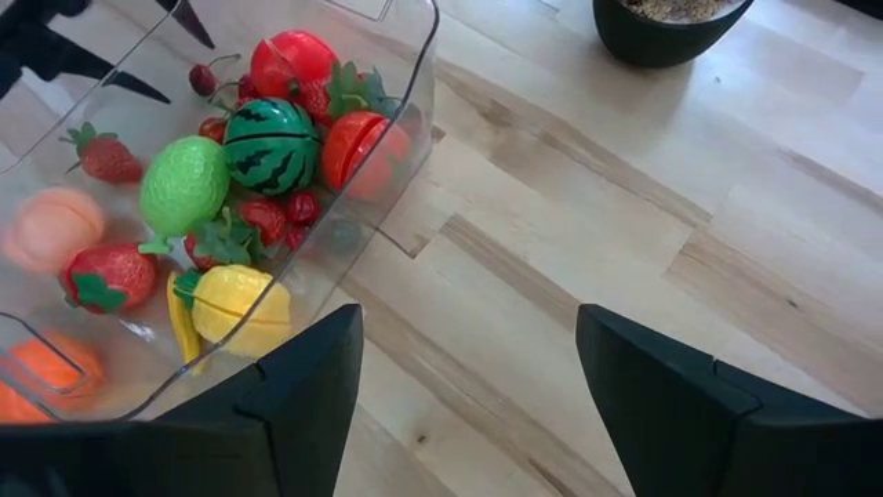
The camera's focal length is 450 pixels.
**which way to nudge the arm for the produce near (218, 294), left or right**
left

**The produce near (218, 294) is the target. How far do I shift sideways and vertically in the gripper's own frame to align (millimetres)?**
left 132; down 54

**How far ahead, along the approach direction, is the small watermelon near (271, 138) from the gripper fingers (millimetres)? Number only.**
178

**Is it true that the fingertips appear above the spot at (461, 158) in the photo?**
no

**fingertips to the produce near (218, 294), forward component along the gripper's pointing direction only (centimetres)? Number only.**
12.4

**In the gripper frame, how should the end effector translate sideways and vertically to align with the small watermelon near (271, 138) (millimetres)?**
left 112; up 23

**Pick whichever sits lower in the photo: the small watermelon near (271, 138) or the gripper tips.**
the gripper tips

